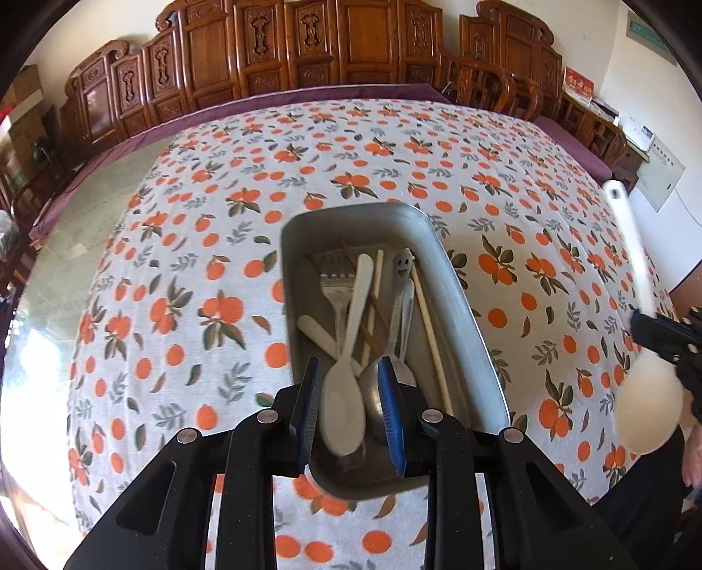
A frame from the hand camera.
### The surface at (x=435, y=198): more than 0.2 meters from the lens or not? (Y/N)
Y

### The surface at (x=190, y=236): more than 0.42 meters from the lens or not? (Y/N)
N

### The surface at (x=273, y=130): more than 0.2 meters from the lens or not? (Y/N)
Y

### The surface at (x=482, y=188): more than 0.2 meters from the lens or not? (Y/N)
Y

